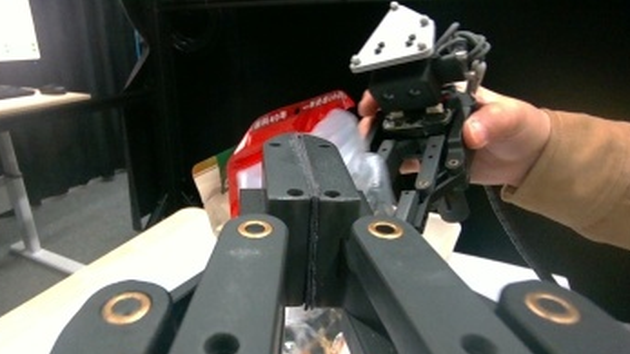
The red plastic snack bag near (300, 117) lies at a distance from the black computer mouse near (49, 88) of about 136 cm.
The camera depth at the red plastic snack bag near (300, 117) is 37 cm.
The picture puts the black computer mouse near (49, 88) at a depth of 141 cm.
